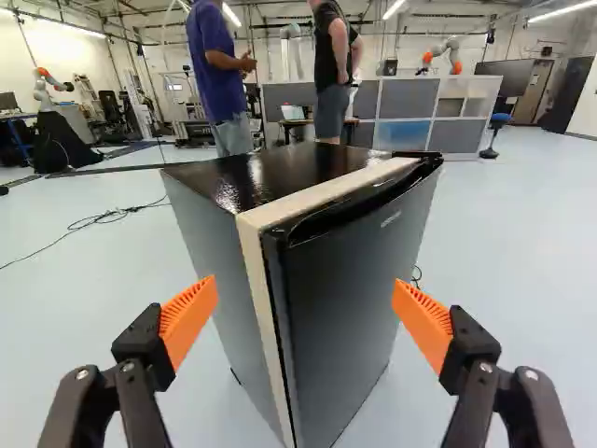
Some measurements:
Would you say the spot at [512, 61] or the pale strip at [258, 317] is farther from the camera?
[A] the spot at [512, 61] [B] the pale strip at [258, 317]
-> [A]
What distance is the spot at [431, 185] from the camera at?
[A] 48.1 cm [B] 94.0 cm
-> [A]
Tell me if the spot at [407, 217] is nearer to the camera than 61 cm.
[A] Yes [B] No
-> [A]
